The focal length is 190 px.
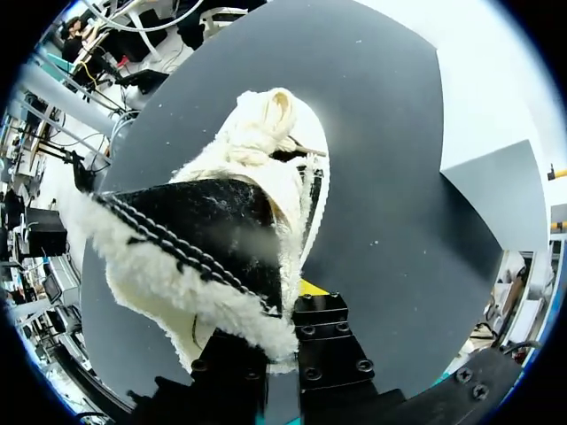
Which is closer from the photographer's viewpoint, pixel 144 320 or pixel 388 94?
pixel 144 320

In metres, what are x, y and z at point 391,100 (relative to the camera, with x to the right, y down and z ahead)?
(0.133, -0.137, 0.176)

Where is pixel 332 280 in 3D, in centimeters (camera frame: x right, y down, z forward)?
(4.4, 6.4, 16.1)

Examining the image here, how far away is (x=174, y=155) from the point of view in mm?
164

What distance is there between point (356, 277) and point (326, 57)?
0.26 metres

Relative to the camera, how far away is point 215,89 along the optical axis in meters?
0.17

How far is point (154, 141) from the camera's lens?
6.49 inches

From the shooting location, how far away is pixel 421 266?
164 mm

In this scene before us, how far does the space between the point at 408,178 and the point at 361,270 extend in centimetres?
11.2

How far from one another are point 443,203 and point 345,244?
14.6cm

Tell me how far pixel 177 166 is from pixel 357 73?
240 millimetres

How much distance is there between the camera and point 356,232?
164 millimetres

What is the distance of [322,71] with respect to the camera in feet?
0.58

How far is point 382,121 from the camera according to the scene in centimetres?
17.3

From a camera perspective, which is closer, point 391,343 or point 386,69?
point 391,343

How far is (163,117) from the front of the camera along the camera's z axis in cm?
16.7

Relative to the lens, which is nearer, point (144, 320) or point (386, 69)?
point (144, 320)

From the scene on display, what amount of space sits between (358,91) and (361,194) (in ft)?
0.41

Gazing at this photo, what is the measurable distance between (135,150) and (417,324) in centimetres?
41.0

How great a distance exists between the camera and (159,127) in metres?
0.17

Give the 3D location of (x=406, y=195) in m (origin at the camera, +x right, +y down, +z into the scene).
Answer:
(0.129, -0.016, 0.169)
